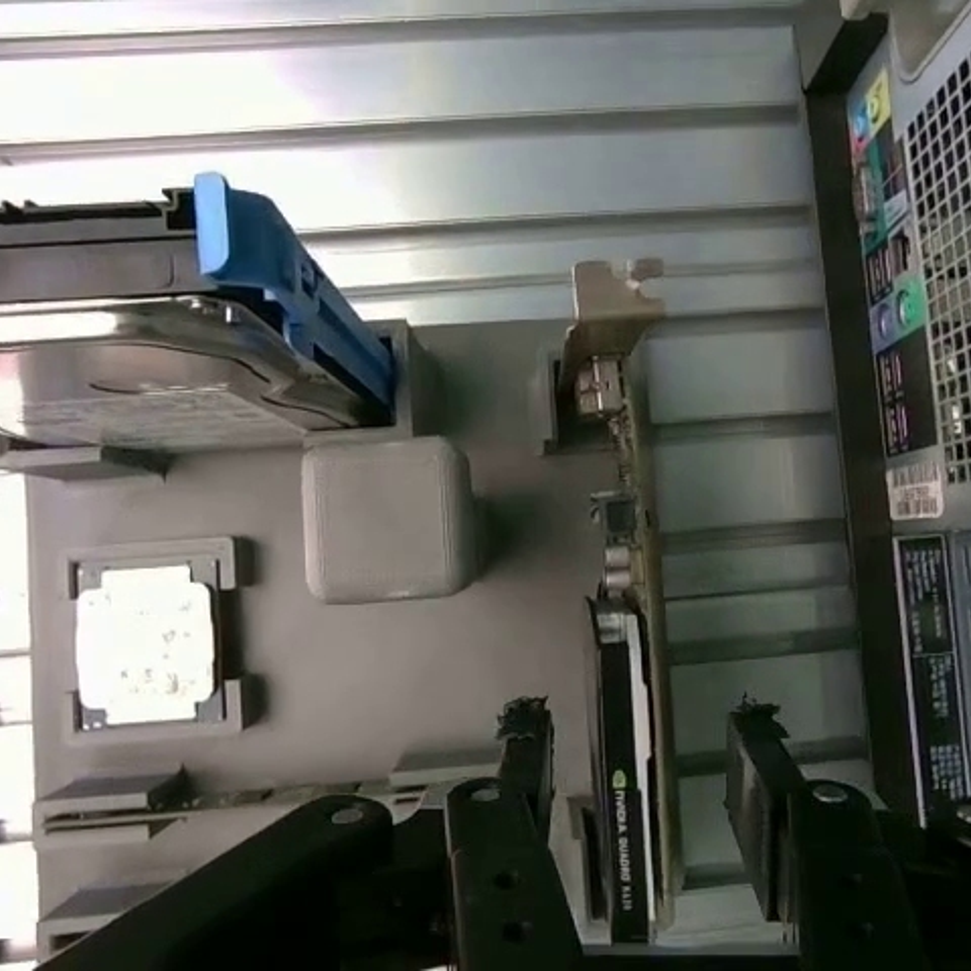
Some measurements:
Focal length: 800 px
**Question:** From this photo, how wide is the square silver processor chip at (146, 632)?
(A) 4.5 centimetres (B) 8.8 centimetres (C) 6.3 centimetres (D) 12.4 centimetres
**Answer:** (A)

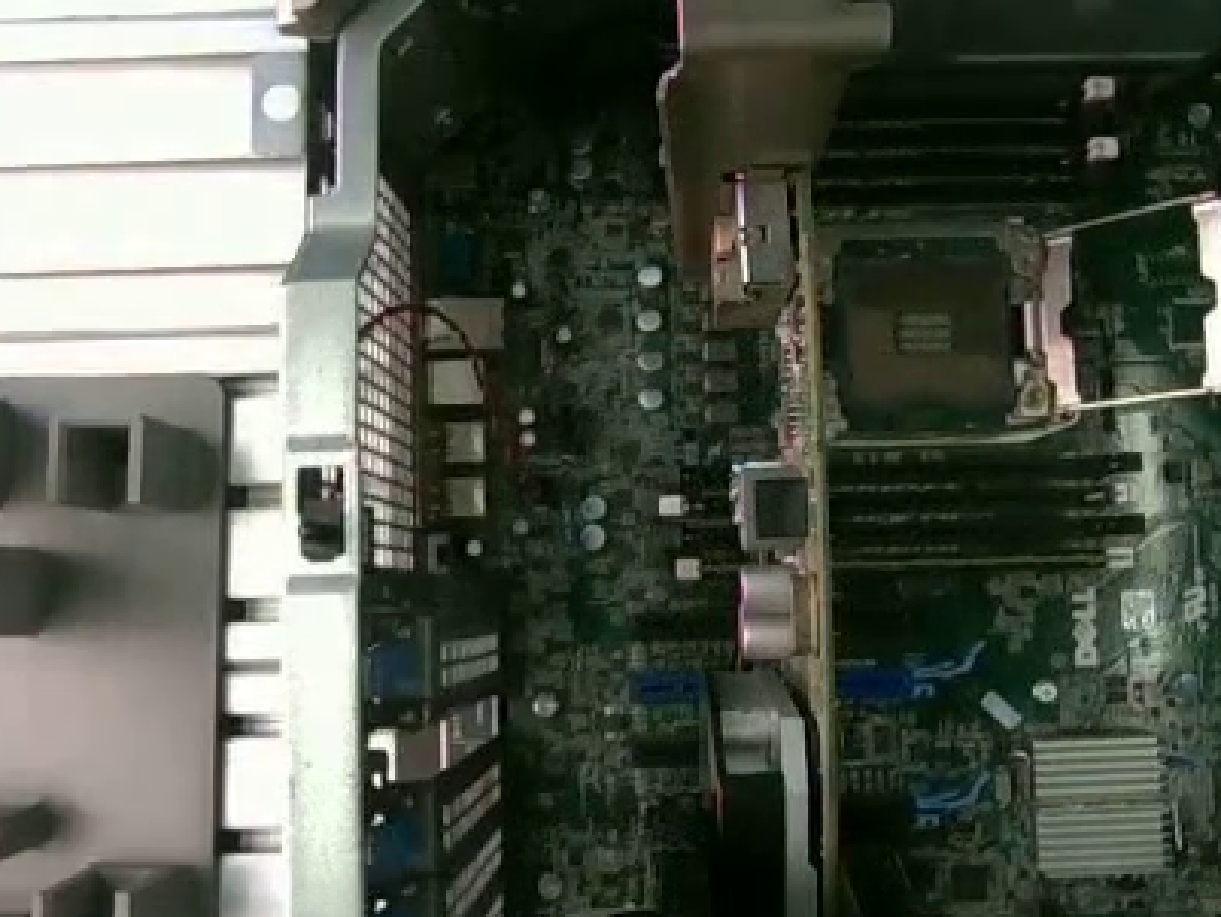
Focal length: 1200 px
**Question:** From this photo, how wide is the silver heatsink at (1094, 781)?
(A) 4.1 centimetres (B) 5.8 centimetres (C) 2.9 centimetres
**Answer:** (A)

